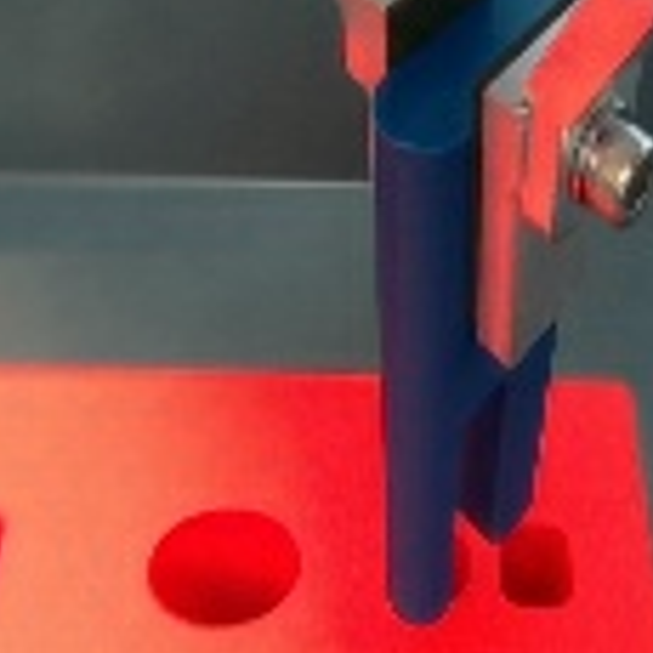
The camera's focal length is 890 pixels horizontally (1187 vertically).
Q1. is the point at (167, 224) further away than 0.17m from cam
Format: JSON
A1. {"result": true}

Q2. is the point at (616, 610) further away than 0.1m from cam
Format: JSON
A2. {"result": true}

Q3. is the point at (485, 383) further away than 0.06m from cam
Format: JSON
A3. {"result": true}

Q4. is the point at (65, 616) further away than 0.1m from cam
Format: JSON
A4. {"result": true}

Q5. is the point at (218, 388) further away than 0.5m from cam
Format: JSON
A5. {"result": false}

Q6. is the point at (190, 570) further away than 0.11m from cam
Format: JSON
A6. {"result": true}

